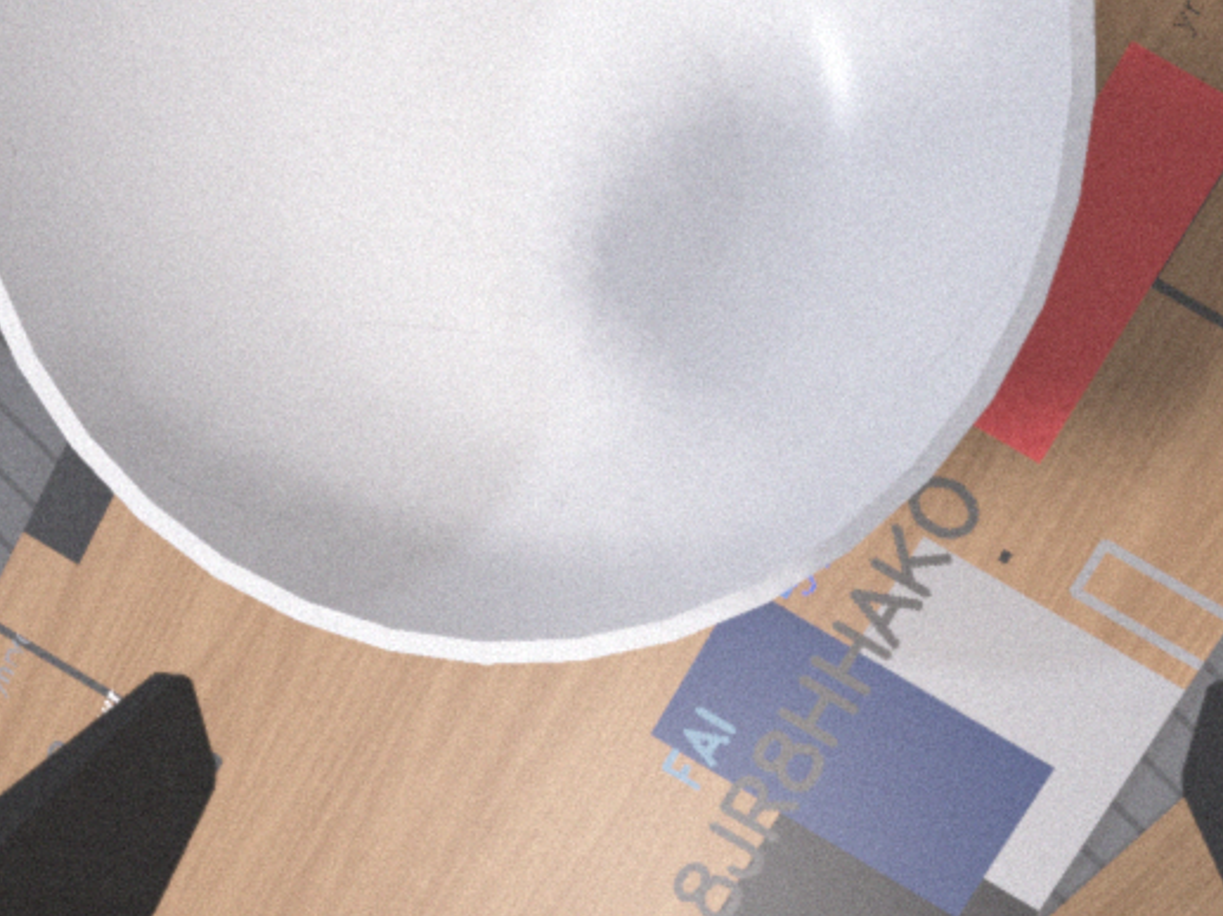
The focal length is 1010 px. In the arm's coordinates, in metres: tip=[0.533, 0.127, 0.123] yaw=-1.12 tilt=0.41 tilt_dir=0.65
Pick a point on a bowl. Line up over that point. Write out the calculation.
Bowl: at (516, 263)
Spot straight below the gripper: (749, 573)
Error right in the picture ≈ -0.042 m
Error up in the picture ≈ 0.055 m
Picture right, in the arm's axes = (cos(yaw), sin(yaw)) = (cos(-1.12), sin(-1.12)) = (0.436, -0.900)
Picture up, in the arm's axes = (-sin(yaw), cos(yaw)) = (0.900, 0.436)
Move = error right × picture right + error up × picture up = -0.042 × (0.436, -0.900) + 0.055 × (0.900, 0.436) = (0.031, 0.062) m
Target = tip + move = (0.533, 0.127) + (0.031, 0.062) = (0.564, 0.189) m
Length of the move = √(0.031² + 0.062²) = 0.069 m
Lined up to begin with (within 0.02 m)? 0.069 ≥ 0.02, so no
